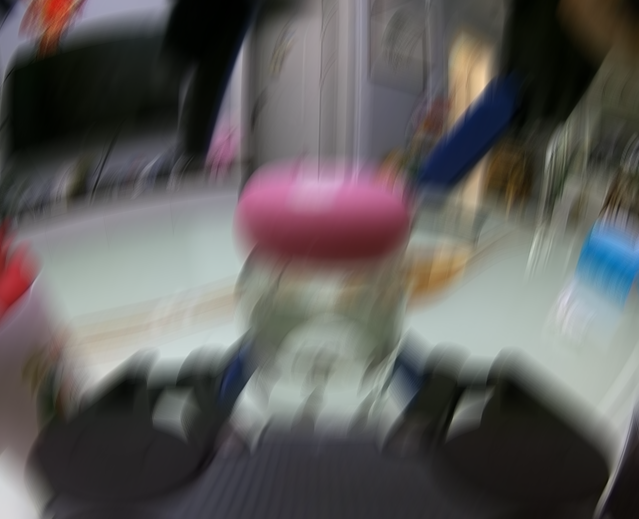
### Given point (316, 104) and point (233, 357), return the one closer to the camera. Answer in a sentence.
Point (233, 357) is closer to the camera.

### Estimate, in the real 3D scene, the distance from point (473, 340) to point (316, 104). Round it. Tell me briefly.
Estimated: 2.4 m.

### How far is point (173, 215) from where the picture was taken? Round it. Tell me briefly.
1.4 m from the camera.

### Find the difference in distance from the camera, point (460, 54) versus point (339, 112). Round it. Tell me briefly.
Roughly 0.5 m farther from the camera.

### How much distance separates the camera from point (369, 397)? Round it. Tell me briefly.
Depth: 0.1 m.

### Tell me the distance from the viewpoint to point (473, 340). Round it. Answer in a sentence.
That's 0.2 m.

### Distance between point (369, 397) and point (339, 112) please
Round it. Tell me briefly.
About 2.3 m apart.

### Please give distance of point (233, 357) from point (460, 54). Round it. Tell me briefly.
roughly 4.0 m

